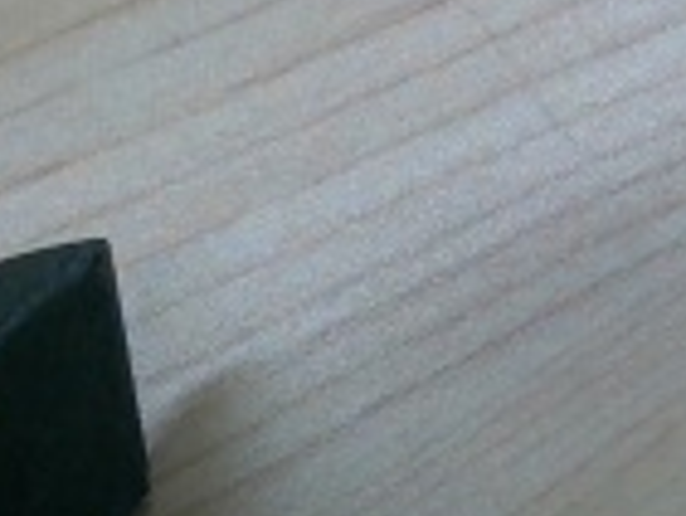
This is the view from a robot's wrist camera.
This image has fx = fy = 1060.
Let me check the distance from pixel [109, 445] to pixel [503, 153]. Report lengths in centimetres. Around 4.9cm.
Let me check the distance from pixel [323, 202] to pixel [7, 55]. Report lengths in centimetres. Around 3.9cm.
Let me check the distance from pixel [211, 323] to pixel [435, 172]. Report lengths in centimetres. Around 2.7cm.
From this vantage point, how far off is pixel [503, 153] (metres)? About 0.109m.
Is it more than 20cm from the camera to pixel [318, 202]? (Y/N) N.
